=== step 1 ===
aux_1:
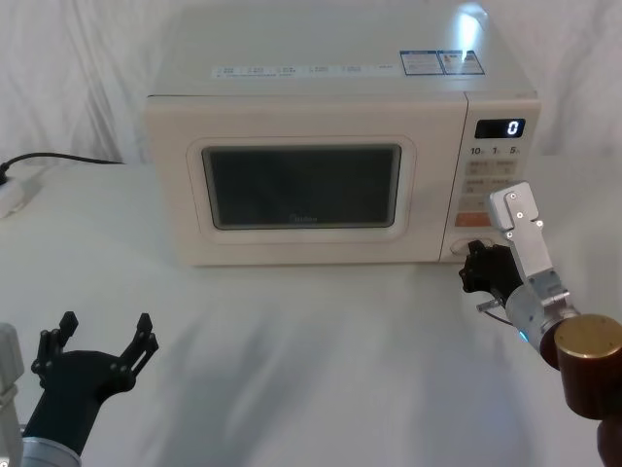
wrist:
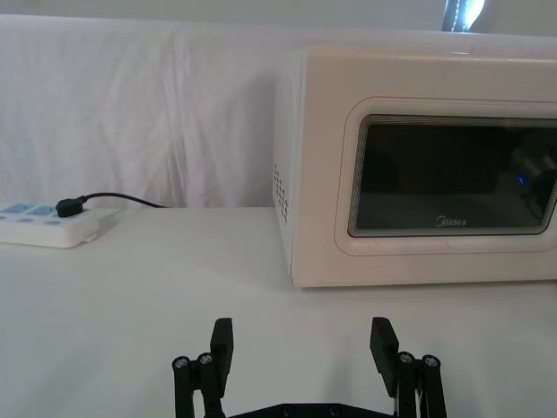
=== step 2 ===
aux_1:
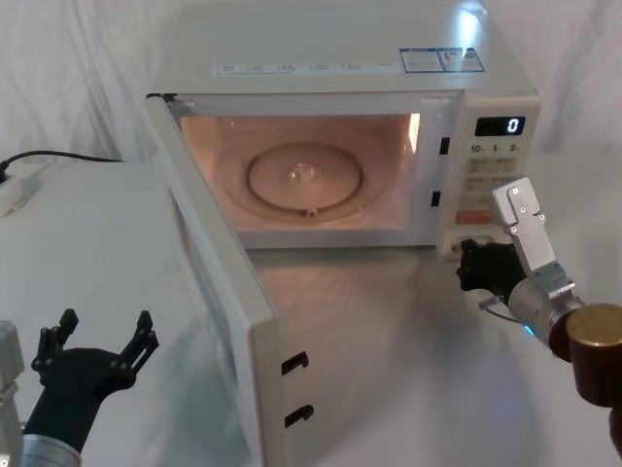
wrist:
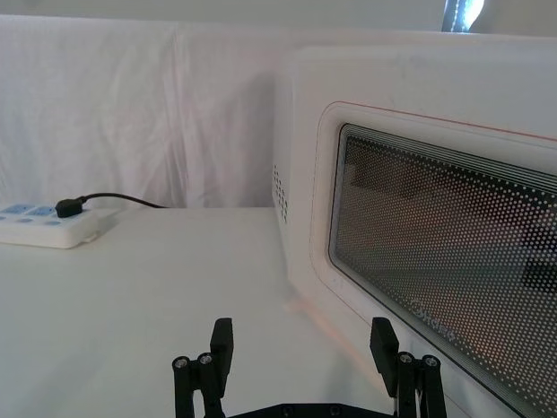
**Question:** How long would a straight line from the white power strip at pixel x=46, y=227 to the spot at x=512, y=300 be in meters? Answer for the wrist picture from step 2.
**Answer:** 0.514 m.

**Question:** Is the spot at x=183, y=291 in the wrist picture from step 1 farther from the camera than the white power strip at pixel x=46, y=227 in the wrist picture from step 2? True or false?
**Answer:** False.

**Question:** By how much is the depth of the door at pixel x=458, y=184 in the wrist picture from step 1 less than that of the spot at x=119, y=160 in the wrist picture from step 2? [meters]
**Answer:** 0.289 m.

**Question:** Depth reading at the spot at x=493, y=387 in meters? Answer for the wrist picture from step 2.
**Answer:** 0.189 m.

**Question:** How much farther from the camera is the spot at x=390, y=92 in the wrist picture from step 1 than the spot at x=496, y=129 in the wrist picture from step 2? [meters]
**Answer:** 0.145 m.

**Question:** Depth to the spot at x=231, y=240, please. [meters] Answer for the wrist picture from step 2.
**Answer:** 0.509 m.

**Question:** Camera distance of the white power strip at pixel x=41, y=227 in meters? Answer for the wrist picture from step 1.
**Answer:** 0.468 m.

